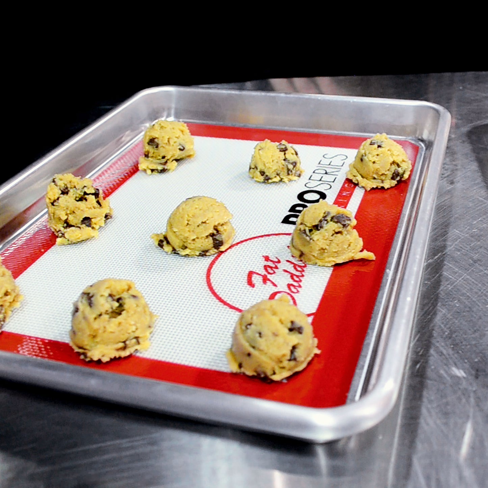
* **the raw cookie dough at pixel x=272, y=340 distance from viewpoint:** 430 mm
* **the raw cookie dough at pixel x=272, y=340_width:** 46 mm
